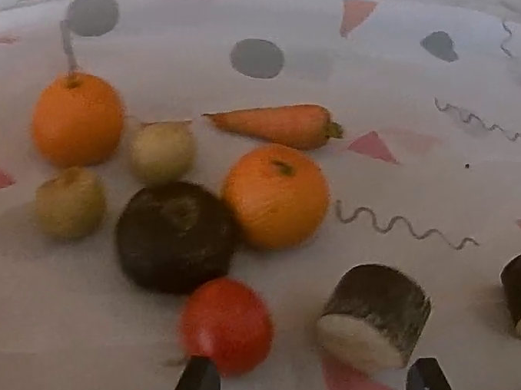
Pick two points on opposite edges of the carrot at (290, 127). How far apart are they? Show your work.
True size ≈ 5.7 cm
Opposite edges: (217, 127), (340, 127)
Apparent size = 340 - 217 = 123 px
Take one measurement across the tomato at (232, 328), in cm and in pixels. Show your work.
True size ≈ 2.9 cm
Opposite edges: (187, 301), (269, 351)
Apparent size = sqrt((269 - 187)^2 + (351 - 301)^2) = 96 px
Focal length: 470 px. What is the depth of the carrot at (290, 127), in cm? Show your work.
Depth = focal length * true size / apparent size = 470 * 5.7 / 123 = 21.8 cm
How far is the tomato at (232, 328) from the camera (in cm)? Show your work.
Depth = focal length * true size / apparent size = 470 * 2.9 / 96 = 14.2 cm
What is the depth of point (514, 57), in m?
0.328
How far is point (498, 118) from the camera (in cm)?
28.2
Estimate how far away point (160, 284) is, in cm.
14.9
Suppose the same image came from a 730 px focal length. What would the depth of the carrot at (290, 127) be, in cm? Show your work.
Depth = focal length * true size / apparent size = 730 * 5.7 / 123 = 33.8 cm
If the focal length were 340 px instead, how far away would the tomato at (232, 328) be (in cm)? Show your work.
Depth = focal length * true size / apparent size = 340 * 2.9 / 96 = 10.3 cm
